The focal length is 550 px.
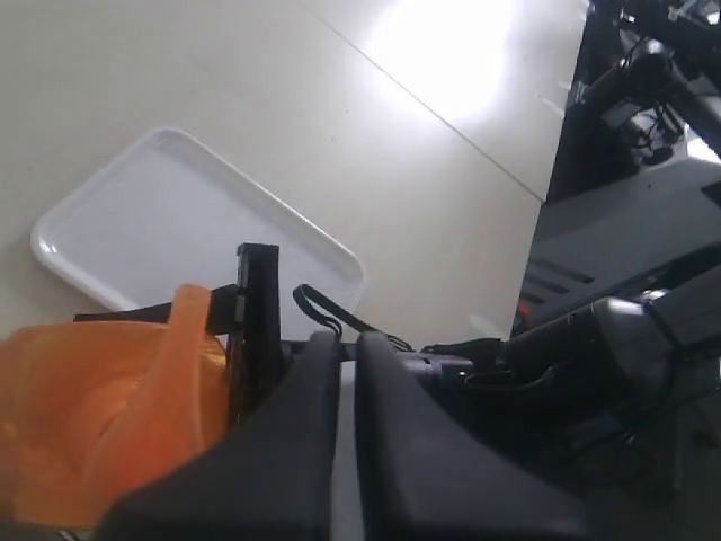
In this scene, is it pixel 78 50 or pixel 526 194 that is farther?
pixel 526 194

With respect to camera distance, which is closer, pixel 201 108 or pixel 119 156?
pixel 119 156

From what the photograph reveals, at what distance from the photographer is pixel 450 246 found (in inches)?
26.03

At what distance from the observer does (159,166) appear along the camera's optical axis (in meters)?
0.523

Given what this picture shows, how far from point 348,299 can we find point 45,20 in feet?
1.324

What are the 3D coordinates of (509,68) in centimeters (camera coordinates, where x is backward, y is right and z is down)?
(-97.9, 26.4, -31.0)

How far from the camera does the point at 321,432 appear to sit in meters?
0.076

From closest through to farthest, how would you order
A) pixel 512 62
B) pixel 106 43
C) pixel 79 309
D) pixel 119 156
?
1. pixel 79 309
2. pixel 119 156
3. pixel 106 43
4. pixel 512 62

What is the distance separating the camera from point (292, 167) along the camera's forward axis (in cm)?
60.5

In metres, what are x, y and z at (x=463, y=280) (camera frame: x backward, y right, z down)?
(-0.641, 0.121, 0.041)

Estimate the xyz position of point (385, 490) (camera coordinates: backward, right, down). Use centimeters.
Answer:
(-6.2, 0.3, 2.7)

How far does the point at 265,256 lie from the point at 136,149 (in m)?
0.279

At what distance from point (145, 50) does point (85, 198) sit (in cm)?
20.7

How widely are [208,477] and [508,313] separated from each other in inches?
24.37

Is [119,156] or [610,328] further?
[119,156]

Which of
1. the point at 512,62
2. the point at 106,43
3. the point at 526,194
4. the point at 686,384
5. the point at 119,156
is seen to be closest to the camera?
the point at 686,384

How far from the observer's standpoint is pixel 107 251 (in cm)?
45.5

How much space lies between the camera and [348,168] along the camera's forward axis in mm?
647

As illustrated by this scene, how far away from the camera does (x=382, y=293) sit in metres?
0.572

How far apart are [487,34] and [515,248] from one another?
0.480m

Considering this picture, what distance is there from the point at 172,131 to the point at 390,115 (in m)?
0.302

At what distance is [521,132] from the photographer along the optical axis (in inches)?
34.66

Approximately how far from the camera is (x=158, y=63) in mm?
591
